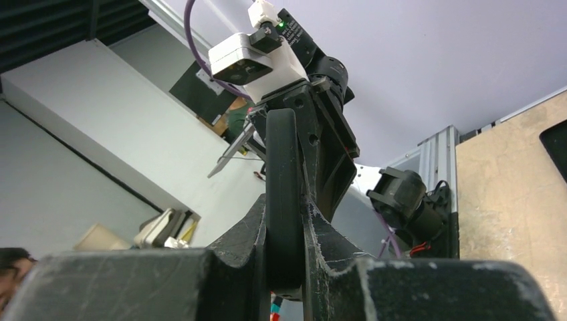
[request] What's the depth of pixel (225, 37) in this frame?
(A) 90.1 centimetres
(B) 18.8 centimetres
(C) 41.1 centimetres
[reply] A
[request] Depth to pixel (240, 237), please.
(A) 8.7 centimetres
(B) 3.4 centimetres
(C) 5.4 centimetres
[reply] A
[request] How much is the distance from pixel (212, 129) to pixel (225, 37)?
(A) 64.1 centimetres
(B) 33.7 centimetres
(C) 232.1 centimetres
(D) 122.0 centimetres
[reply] C
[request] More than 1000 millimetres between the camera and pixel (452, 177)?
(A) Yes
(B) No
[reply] B
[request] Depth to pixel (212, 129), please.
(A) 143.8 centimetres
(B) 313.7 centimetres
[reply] B
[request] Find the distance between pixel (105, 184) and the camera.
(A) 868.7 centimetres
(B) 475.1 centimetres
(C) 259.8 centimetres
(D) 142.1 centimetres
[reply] C
